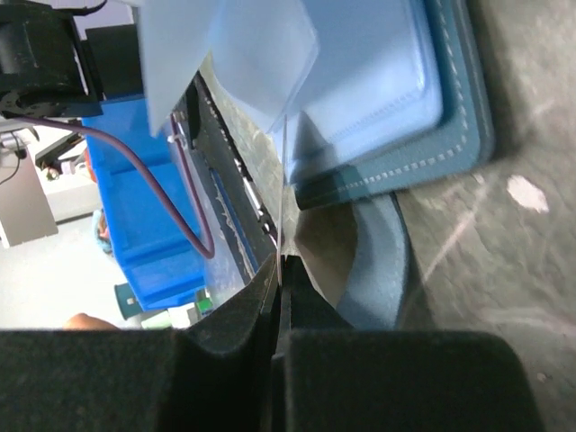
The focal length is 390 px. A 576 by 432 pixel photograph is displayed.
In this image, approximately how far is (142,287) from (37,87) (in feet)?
1.18

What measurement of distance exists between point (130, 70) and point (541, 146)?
1.194 ft

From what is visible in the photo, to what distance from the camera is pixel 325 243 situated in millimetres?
150

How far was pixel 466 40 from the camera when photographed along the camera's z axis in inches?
2.65

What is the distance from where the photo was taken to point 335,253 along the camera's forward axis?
0.475ft

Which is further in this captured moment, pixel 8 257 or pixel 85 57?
pixel 8 257

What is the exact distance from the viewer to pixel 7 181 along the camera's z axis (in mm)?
871

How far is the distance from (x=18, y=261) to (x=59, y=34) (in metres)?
3.20

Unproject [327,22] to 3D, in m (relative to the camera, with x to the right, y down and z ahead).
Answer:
(0.009, -0.045, 0.090)

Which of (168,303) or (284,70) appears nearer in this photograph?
(284,70)

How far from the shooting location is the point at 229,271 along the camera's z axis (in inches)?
15.88

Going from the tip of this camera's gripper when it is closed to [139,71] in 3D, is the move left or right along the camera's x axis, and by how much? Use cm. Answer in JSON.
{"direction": "left", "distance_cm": 13.4}

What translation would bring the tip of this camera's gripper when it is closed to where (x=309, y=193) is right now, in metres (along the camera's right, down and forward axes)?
(0.009, -0.026, -0.008)

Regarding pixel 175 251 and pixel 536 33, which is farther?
pixel 175 251

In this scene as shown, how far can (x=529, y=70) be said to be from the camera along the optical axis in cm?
6.2

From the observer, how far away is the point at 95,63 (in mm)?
341

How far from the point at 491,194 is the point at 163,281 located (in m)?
0.59

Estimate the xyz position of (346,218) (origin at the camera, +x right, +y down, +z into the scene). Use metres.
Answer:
(0.020, 0.001, 0.129)

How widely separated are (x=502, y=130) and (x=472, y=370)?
2.11 inches

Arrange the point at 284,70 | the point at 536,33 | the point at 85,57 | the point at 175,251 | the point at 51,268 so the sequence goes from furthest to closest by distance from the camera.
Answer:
1. the point at 51,268
2. the point at 175,251
3. the point at 85,57
4. the point at 284,70
5. the point at 536,33

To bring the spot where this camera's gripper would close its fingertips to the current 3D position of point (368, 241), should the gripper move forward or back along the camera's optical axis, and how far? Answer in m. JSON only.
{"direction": "back", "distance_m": 0.031}

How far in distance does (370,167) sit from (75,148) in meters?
1.39

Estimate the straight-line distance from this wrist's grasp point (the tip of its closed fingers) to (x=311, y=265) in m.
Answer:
0.02

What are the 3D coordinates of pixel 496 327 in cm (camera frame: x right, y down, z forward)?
(4.6, 2.4, 8.4)

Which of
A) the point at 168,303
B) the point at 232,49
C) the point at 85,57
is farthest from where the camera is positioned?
the point at 168,303

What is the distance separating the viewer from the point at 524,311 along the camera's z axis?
76 mm

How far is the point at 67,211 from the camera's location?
3035 mm
